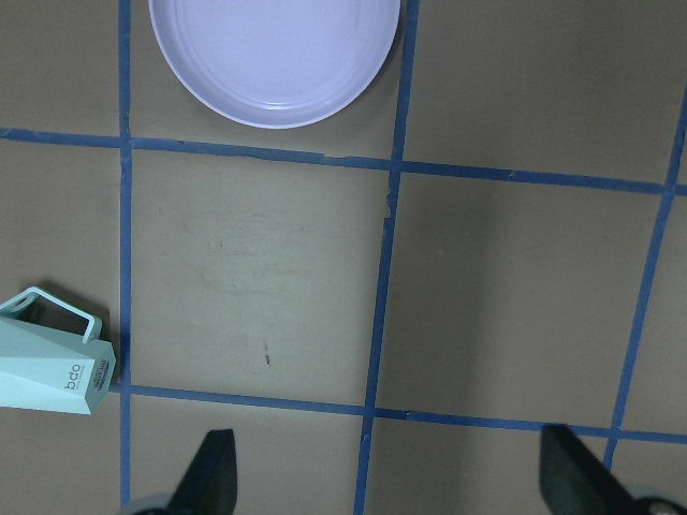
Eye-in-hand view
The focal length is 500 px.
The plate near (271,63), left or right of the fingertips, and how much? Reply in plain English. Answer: In the left-right direction, the plate is displaced from the claw by 7.8 centimeters left.
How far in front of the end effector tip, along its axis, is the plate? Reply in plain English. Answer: The remaining forward travel before the fingers are even with the plate is 28.3 centimeters.
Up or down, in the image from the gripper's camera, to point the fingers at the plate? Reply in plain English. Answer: To face the plate head-on, the arm should shift in its camera frame up.
